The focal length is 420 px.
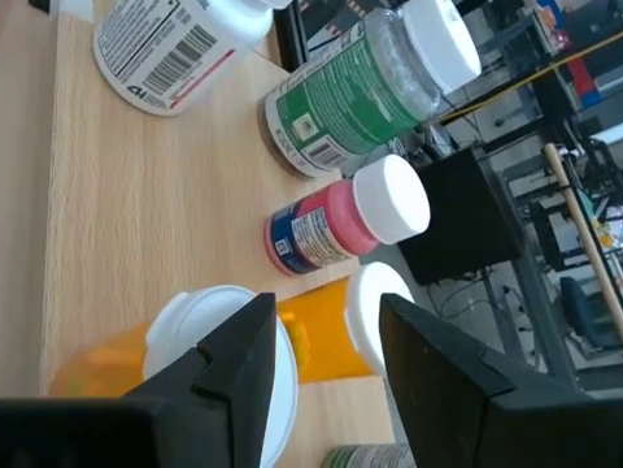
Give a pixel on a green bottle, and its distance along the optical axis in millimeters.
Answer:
(361, 90), 213 millimeters

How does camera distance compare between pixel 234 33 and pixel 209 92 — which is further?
pixel 209 92

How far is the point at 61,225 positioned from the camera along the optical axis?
0.14m

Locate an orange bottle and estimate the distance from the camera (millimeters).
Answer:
(322,341), 161 millimeters

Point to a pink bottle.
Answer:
(343,222)

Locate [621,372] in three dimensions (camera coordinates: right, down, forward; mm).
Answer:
(1543, 690, 2132)

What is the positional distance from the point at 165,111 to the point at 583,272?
129.74 inches

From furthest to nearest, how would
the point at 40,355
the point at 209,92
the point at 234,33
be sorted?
the point at 209,92 > the point at 234,33 > the point at 40,355

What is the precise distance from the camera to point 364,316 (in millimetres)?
149

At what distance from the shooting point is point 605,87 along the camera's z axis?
316.2 centimetres

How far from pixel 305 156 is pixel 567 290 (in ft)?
9.68

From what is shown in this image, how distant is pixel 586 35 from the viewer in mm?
2381

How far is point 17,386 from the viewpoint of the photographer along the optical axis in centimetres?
15.3

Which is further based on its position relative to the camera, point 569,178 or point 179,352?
point 569,178

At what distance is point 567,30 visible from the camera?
250.4 cm

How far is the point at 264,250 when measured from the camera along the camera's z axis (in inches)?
8.63

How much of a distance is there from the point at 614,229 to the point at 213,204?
3.08 meters

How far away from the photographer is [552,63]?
222.6cm

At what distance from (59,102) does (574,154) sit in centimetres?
288.2

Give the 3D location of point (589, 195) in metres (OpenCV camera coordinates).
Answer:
(1.590, -0.219, 2.445)
